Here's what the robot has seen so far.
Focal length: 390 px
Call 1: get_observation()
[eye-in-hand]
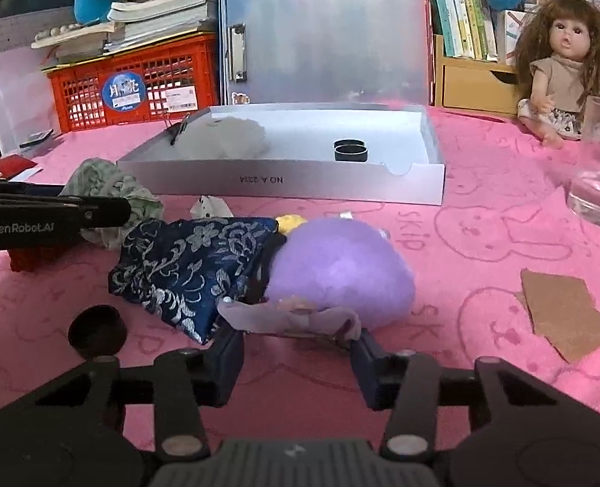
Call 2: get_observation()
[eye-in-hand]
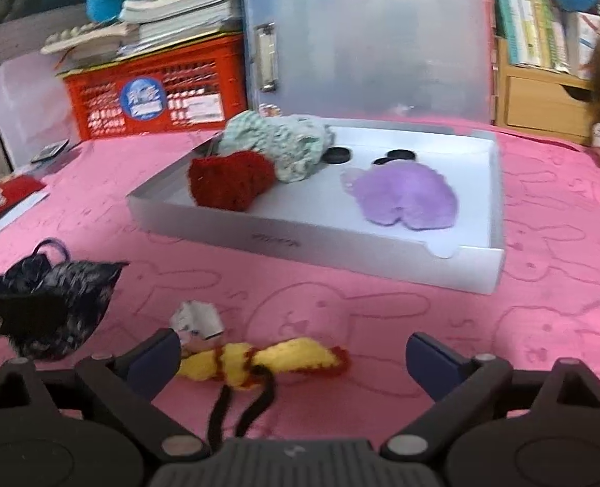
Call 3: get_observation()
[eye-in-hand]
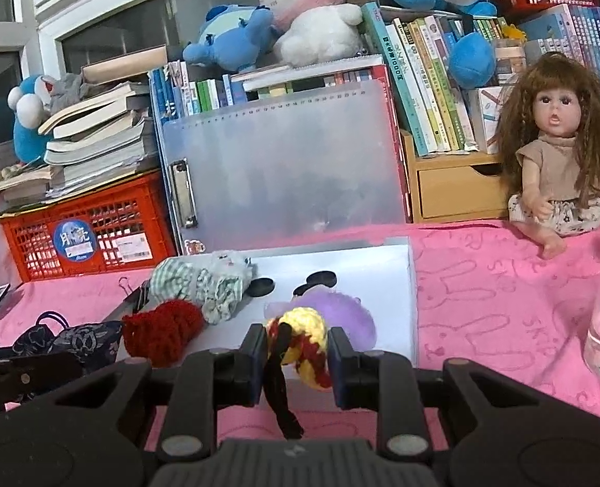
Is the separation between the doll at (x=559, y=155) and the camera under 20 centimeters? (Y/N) N.
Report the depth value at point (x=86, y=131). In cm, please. 51.0 centimeters.
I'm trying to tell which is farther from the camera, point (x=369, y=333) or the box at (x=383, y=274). The box at (x=383, y=274).
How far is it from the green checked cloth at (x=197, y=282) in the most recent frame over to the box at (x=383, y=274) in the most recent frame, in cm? 19.2 centimeters.
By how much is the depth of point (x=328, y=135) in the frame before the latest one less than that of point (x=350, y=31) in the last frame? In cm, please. 12.0 centimeters.
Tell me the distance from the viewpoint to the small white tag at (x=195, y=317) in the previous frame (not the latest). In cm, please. 18.4 centimeters.
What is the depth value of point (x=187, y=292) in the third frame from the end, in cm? 17.7 centimeters.
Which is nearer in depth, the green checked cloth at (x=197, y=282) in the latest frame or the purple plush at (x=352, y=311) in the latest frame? The purple plush.
